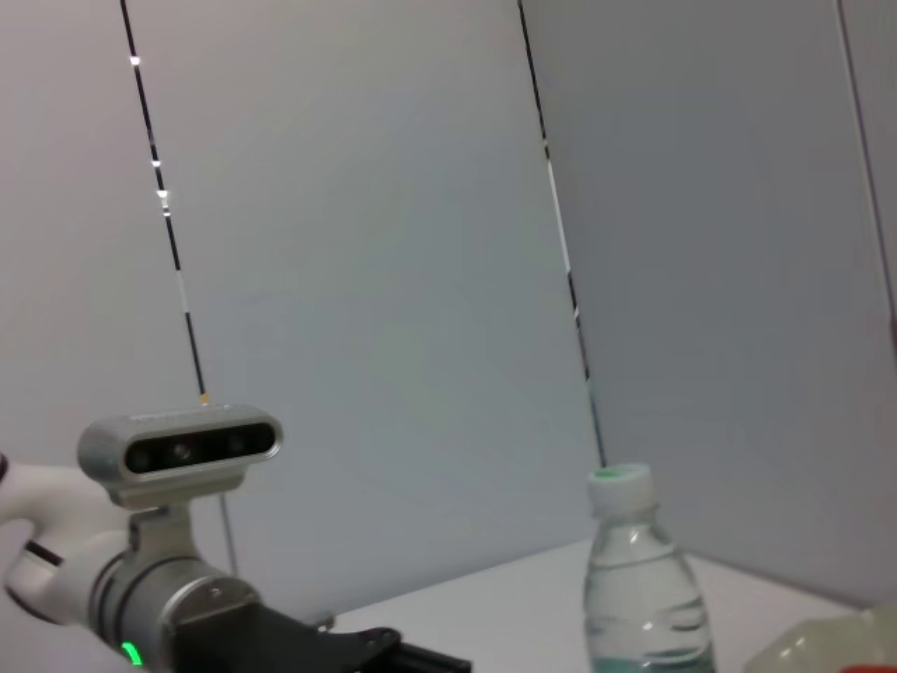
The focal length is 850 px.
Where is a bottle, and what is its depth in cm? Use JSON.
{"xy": [646, 616], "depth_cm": 39.3}
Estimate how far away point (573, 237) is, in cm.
91.9
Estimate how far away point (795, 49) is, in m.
0.597
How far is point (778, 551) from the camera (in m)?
0.714
